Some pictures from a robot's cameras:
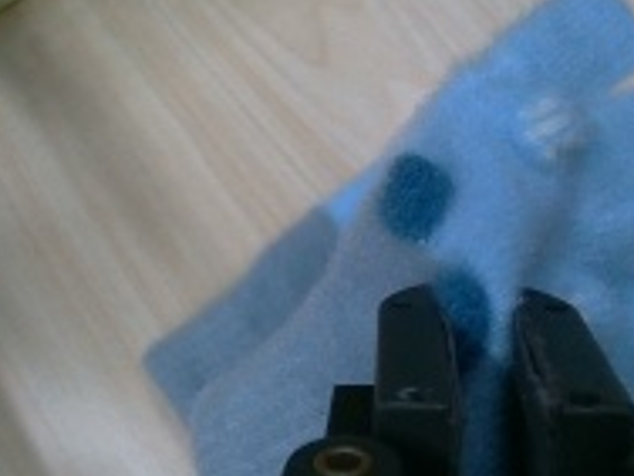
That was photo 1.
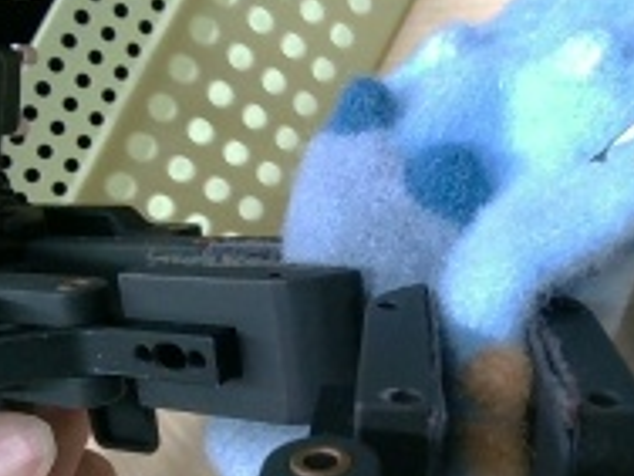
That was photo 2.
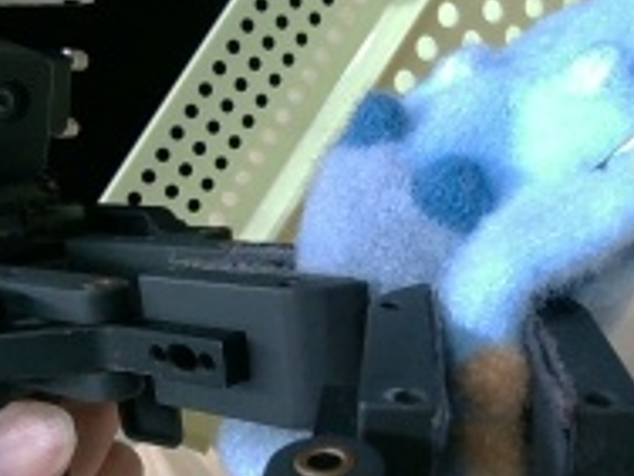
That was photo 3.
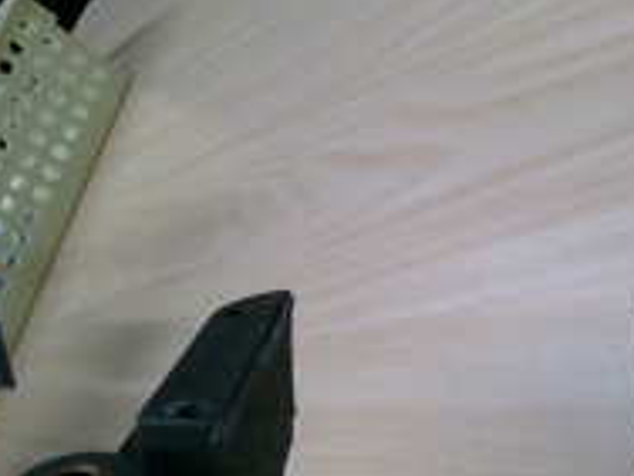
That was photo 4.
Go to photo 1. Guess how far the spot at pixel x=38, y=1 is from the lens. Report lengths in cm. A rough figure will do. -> 27 centimeters
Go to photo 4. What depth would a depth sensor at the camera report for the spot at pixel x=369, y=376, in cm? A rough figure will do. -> 19 centimeters
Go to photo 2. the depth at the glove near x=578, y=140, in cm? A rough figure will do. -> 10 centimeters
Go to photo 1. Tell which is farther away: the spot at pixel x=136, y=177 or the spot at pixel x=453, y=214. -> the spot at pixel x=136, y=177
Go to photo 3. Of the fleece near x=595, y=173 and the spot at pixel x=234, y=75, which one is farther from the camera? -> the spot at pixel x=234, y=75
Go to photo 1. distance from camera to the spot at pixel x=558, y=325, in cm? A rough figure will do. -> 8 centimeters
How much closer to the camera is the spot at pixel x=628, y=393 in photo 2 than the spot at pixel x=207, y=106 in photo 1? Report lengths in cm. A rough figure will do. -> 17 centimeters
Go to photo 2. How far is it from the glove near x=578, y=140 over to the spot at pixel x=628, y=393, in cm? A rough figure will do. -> 4 centimeters
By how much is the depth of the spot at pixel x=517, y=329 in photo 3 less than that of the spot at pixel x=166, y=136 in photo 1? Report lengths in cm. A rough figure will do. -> 15 centimeters
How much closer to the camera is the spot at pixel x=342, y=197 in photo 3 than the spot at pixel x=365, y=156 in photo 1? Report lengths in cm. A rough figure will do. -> 12 centimeters
